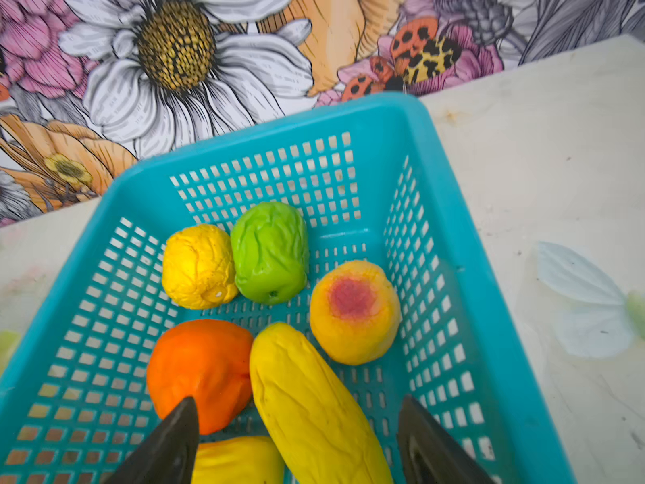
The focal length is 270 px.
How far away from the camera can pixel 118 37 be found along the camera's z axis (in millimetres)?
308

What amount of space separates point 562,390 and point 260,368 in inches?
7.31

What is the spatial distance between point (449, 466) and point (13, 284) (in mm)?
570

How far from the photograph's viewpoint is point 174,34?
0.314 m

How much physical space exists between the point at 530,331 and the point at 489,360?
129mm

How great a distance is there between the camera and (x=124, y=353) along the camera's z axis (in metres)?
0.196

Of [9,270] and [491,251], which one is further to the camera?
[9,270]

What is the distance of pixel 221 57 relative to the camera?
0.337 m

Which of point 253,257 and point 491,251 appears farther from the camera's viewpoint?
point 491,251

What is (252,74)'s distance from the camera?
1.167 ft

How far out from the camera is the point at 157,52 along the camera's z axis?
32.3cm

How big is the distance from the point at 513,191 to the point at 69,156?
23.79 inches

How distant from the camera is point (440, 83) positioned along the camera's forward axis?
0.399 metres

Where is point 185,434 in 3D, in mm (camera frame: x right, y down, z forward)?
(-41, 53, 74)

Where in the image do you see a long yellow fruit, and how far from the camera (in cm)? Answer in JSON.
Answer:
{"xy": [312, 398], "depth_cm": 15.7}

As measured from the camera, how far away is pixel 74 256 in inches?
7.22

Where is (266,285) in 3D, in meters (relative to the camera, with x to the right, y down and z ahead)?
(-0.045, 0.032, 0.206)

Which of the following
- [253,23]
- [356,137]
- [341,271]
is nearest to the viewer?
[341,271]
